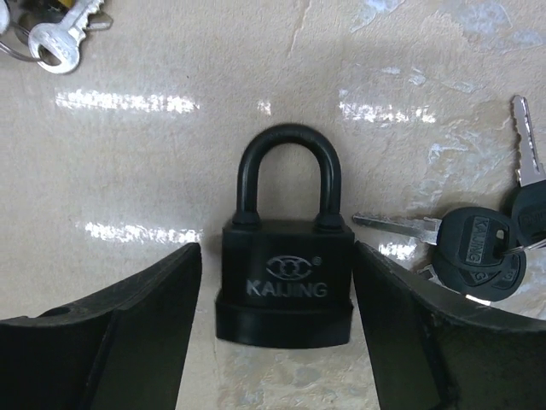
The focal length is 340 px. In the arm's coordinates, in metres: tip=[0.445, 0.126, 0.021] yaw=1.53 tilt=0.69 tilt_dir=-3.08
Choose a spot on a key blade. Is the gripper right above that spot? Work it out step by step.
Key blade: pixel (423, 228)
Where the gripper would land: (276, 250)
Offset right in the picture ~ 0.064 m
Offset up in the picture ~ 0.012 m
Picture right, in the arm's axes = (cos(yaw), sin(yaw)) = (cos(1.53), sin(1.53)) = (0.041, 0.999)
Picture up, in the arm's axes = (-sin(yaw), cos(yaw)) = (-0.999, 0.041)
Move = offset right * picture right + offset up * picture up = 0.064 * (0.041, 0.999) + 0.012 * (-0.999, 0.041) = (-0.009, 0.064) m
New position = tip + move = (0.445, 0.126) + (-0.009, 0.064) = (0.436, 0.190) m
Length of the move = sqrt((-0.009)**2 + 0.064**2) = 0.065 m
Lined up (within 0.02 m)? 0.065 >= 0.02, so no
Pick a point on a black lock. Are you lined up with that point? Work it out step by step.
Black lock: pixel (283, 298)
Where the gripper would land: (276, 250)
Offset right in the picture ~ 0.005 m
Offset up in the picture ~ -0.013 m
Picture right, in the arm's axes = (cos(yaw), sin(yaw)) = (cos(1.53), sin(1.53)) = (0.041, 0.999)
Picture up, in the arm's axes = (-sin(yaw), cos(yaw)) = (-0.999, 0.041)
Move = offset right * picture right + offset up * picture up = 0.005 * (0.041, 0.999) + (-0.013) * (-0.999, 0.041) = (0.013, 0.004) m
New position = tip + move = (0.445, 0.126) + (0.013, 0.004) = (0.458, 0.130) m
Length of the move = sqrt(0.013**2 + 0.004**2) = 0.014 m
Lined up (within 0.02 m)? 0.014 < 0.02, so yes
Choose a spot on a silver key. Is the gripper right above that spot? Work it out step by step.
Silver key: pixel (531, 170)
Where the gripper would land: (276, 250)
Offset right in the picture ~ 0.107 m
Offset up in the picture ~ 0.036 m
Picture right, in the arm's axes = (cos(yaw), sin(yaw)) = (cos(1.53), sin(1.53)) = (0.041, 0.999)
Picture up, in the arm's axes = (-sin(yaw), cos(yaw)) = (-0.999, 0.041)
Move = offset right * picture right + offset up * picture up = 0.107 * (0.041, 0.999) + 0.036 * (-0.999, 0.041) = (-0.032, 0.108) m
New position = tip + move = (0.445, 0.126) + (-0.032, 0.108) = (0.413, 0.234) m
Length of the move = sqrt((-0.032)**2 + 0.108**2) = 0.113 m
Lined up (within 0.02 m)? 0.113 >= 0.02, so no
